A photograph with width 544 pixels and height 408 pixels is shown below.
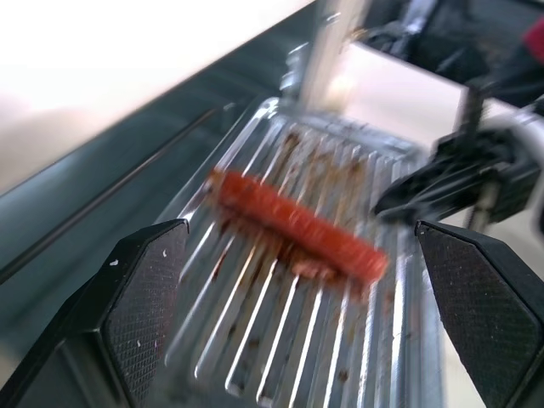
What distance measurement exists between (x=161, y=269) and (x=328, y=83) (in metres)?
0.26

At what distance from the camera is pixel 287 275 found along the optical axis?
0.20 meters

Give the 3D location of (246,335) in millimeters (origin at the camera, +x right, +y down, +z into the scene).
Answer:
(-13, 66, 169)

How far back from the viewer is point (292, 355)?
6.57 inches

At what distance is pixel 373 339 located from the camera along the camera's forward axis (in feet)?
0.59

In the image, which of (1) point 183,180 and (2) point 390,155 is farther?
(2) point 390,155

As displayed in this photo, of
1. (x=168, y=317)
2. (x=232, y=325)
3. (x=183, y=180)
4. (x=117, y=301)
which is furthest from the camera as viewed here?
(x=183, y=180)

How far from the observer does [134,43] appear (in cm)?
7.6

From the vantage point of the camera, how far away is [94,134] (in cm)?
7.1

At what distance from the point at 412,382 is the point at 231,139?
189 millimetres

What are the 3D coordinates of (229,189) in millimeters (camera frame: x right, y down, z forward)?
(-25, -9, 197)

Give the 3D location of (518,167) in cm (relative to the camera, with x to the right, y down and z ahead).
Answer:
(13.8, -2.1, 18.5)

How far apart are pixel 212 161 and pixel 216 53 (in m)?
0.13

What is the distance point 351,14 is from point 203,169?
159 mm

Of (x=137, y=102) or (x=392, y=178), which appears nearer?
(x=137, y=102)

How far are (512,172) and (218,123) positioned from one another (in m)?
0.20

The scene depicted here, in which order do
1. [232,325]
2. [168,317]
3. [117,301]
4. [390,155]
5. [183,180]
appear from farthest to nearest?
1. [390,155]
2. [183,180]
3. [232,325]
4. [168,317]
5. [117,301]

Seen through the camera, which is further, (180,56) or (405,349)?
(405,349)

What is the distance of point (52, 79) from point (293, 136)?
0.23 metres

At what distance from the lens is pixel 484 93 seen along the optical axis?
0.18 metres

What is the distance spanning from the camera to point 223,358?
159mm

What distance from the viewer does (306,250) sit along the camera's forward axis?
0.619 feet

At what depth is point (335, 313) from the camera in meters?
0.19
